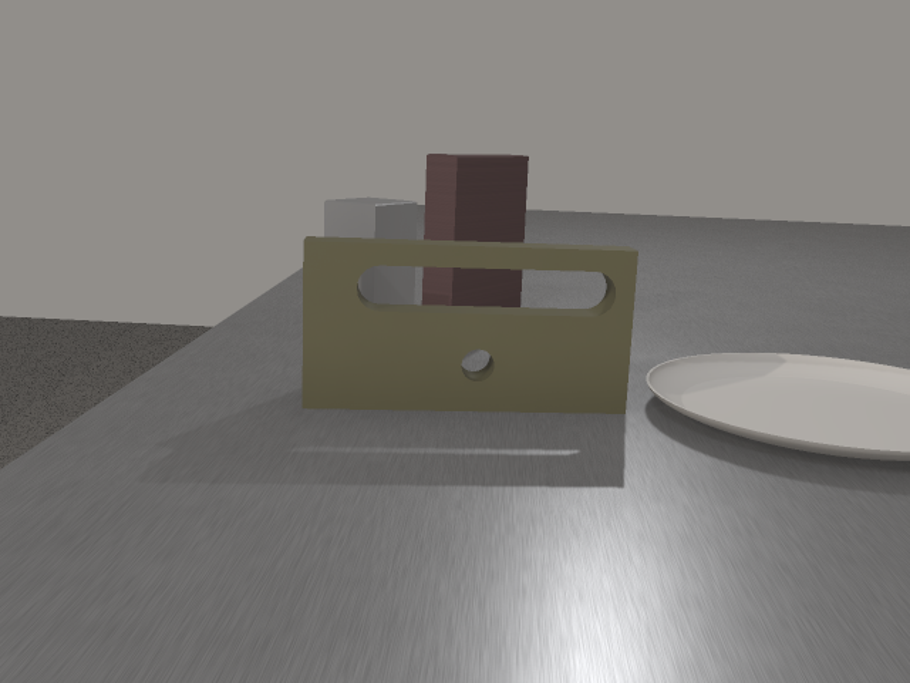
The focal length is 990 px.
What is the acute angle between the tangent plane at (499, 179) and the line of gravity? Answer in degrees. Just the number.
0
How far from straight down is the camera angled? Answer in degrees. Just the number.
78
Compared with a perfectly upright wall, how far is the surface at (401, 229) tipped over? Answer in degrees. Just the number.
0
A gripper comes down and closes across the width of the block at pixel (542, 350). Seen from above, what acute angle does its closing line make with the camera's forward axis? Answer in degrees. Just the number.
4
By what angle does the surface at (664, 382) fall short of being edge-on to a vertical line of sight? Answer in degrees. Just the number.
63
